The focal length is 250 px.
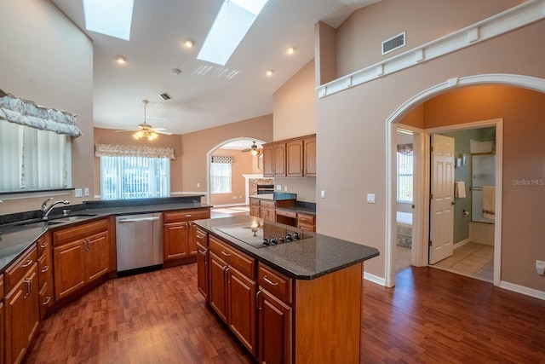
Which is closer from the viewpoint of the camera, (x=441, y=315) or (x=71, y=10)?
(x=441, y=315)

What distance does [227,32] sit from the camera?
4.20m

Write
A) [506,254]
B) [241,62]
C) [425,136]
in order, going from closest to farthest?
1. [506,254]
2. [425,136]
3. [241,62]

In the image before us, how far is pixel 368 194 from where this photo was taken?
3.37m

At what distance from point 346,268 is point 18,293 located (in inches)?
87.3

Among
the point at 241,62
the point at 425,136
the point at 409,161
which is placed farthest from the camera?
the point at 409,161

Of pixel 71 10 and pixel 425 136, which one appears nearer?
pixel 71 10

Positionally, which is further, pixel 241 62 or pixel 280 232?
pixel 241 62

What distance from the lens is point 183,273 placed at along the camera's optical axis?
366cm

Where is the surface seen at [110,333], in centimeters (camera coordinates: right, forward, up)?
(-144, 222, -134)

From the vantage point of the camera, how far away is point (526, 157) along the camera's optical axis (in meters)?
2.91

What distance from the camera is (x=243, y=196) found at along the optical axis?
11695 mm

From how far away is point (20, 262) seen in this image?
1765 millimetres

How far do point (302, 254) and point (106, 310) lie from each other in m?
2.30

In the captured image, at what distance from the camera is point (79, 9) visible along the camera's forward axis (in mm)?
3080

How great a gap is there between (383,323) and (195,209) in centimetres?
292

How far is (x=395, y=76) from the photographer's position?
3053 millimetres

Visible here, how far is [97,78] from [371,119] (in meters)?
4.78

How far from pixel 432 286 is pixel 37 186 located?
491cm

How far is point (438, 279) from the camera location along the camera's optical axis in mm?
3406

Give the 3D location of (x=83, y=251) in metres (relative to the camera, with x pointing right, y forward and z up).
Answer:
(-2.19, 2.92, -0.80)

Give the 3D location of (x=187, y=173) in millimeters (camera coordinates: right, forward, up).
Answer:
(-2856, 8469, 287)

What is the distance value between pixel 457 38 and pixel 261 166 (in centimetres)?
944
